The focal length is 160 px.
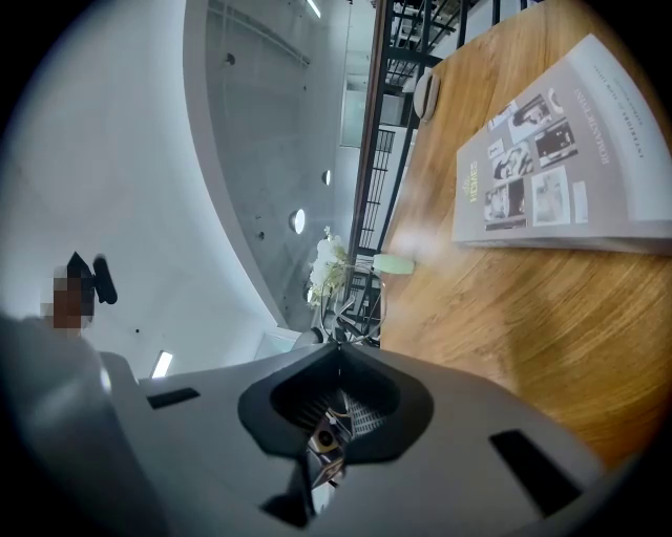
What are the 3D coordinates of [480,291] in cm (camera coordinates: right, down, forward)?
(20.7, 3.1, 18.4)

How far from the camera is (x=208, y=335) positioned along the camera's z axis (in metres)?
2.436

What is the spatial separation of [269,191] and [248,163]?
0.832m

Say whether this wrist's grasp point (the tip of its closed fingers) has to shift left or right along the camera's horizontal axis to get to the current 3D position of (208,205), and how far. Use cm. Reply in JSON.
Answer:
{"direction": "left", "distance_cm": 106.8}

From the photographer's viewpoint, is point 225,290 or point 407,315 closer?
point 407,315

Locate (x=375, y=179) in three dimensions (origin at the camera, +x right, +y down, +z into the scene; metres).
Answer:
(1.345, -3.163, 5.106)

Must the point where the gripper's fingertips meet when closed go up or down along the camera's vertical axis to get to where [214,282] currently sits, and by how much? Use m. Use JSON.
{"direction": "down", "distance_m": 0.148}

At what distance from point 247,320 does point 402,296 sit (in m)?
3.083

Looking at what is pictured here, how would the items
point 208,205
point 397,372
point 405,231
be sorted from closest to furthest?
point 397,372 → point 405,231 → point 208,205

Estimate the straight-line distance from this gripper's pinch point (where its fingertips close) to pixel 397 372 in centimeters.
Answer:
5.4

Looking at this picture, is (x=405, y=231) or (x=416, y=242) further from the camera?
(x=405, y=231)

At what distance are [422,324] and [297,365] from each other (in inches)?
13.90

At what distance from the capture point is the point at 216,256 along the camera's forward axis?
1.602 meters

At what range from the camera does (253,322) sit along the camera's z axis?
2731mm

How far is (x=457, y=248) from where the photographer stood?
0.829 feet

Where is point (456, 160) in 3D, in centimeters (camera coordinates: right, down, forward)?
(25.1, -22.9, 25.1)

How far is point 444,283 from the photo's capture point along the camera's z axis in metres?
0.280

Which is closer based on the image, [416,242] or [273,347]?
[416,242]

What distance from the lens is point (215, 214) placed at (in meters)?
1.126

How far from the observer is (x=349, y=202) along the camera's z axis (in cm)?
573.8

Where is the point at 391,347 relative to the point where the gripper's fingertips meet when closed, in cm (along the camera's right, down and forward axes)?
(19.7, 22.4, 40.7)

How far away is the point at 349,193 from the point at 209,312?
548.9 cm

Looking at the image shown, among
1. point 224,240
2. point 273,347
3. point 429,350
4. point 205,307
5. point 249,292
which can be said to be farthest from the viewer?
point 273,347

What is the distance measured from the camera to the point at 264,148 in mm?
2641

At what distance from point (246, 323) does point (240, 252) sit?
5.946 feet

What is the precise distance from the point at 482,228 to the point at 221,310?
3.608 meters

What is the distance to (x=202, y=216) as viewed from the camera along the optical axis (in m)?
1.178
